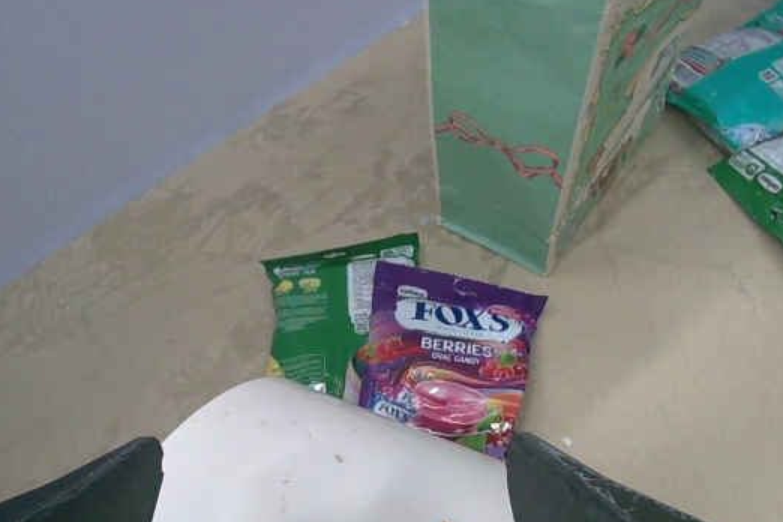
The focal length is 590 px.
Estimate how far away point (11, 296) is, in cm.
58.9
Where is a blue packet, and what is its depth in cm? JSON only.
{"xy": [752, 83], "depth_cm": 50.1}
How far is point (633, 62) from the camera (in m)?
0.325
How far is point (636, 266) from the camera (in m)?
0.478
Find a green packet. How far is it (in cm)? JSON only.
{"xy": [321, 288], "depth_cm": 49.4}
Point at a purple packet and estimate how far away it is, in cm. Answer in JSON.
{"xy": [449, 345], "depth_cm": 43.9}
